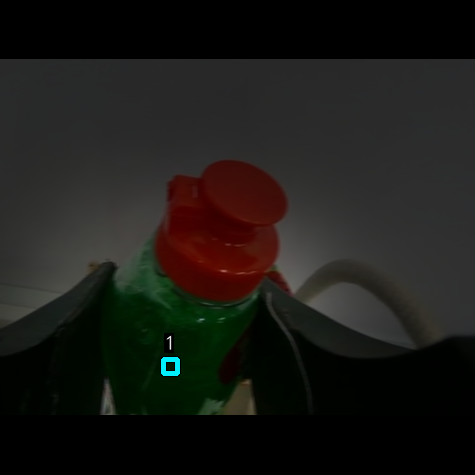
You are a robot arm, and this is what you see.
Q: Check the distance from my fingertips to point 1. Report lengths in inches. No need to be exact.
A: 2
